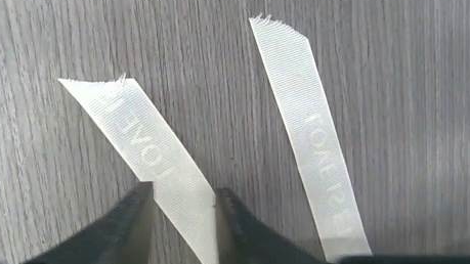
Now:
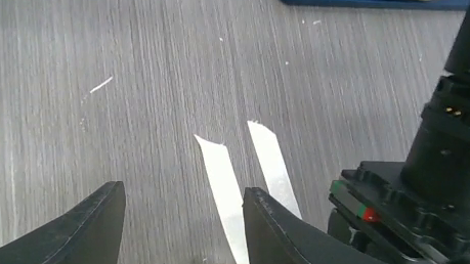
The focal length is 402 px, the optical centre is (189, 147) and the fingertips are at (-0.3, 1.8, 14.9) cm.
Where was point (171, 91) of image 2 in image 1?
out of view
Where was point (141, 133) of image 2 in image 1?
[38, 42]
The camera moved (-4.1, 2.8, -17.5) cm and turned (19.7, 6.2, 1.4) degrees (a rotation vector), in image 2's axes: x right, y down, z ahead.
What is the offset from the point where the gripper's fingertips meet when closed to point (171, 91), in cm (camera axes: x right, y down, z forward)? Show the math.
Match in image 1: out of view, so can't triangulate
Estimated depth ≈ 35.5 cm
Right of the camera = (x − centre x) × depth ÷ focal length = (171 − 189) × 35.5 ÷ 402 = -1.6 cm
Down from the camera = (y − centre y) × depth ÷ focal length = (91 − 147) × 35.5 ÷ 402 = -4.9 cm
Offset = (right, down, depth) − fingertips = (-1.6, -4.9, 35.5) − (-0.3, 1.8, 14.9) = (-1.3, -6.7, 20.6) cm
Is that point where the fingertips would close? no
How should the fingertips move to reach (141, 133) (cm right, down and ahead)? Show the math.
Match in image 1: (38, 42)
Lens distortion: small
With the camera's turn undone = (38, 42) rotated by (-19.7, -6.2, -1.4) degrees = (-10, 185)
Shift in x = -10 − 141 = -151 px
Pixels from centre = -10 − 189 = -199 px
Depth = (focal length × move right − pixels from centre × move ahead) ÷ shift = (402 × (-4.1) − (-199) × (-17.5)) ÷ (-151) = (-1648.2 − 3482.5) ÷ (-151) = -5130.7 ÷ (-151) = 34.0 cm
Right of the camera = (x − centre x) × depth ÷ focal length = (141 − 189) × 34.0 ÷ 402 = -4.1 cm
Down from the camera = (y − centre y) × depth ÷ focal length = (133 − 147) × 34.0 ÷ 402 = -1.2 cm
Offset = (right, down, depth) − fingertips = (-4.1, -1.2, 34.0) − (-0.3, 1.8, 14.9) = (-3.8, -3.0, 19.1) cm
Is that point where the fingertips would close? no
